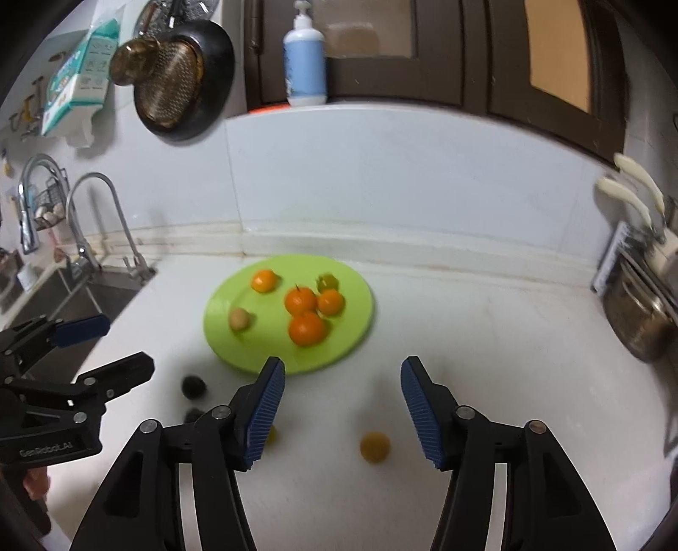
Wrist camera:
<question>What's the depth to the spot at pixel (189, 311) in millimeters? Roughly is fine. Use a full sentence.</question>
<answer>In camera coordinates, the spot at pixel (189, 311) has a depth of 338 mm.</answer>
<question>What's the depth to the spot at pixel (429, 95) in millimeters? Roughly is fine. Use a full sentence.</question>
<answer>In camera coordinates, the spot at pixel (429, 95) has a depth of 304 mm.</answer>
<question>What's the depth to the spot at pixel (426, 474) in millimeters? Roughly is fine. Use a full sentence.</question>
<answer>In camera coordinates, the spot at pixel (426, 474) has a depth of 175 mm.</answer>
<question>What's the depth to the spot at pixel (178, 178) in millimeters? Roughly is fine. Use a full sentence.</question>
<answer>In camera coordinates, the spot at pixel (178, 178) has a depth of 382 mm.</answer>
<question>What's the depth to the spot at pixel (302, 165) in millimeters? Roughly is fine. Use a full sentence.</question>
<answer>In camera coordinates, the spot at pixel (302, 165) has a depth of 351 mm.</answer>
<question>What's the depth to the spot at pixel (437, 76) in millimeters? Roughly is fine. Use a full sentence.</question>
<answer>In camera coordinates, the spot at pixel (437, 76) has a depth of 280 mm.</answer>
<question>What's the depth of the spot at pixel (286, 124) in this frame in millimeters? Roughly is fine. Use a full sentence.</question>
<answer>Seen from the camera, the spot at pixel (286, 124) lies at a depth of 313 mm.</answer>
<question>Please determine how far apart the spot at pixel (178, 178) and the spot at pixel (302, 165) are. Give it in millimeters. Roughly is fine. Use a full sentence.</question>
<answer>A straight line from the spot at pixel (178, 178) to the spot at pixel (302, 165) would be 249 mm long.</answer>
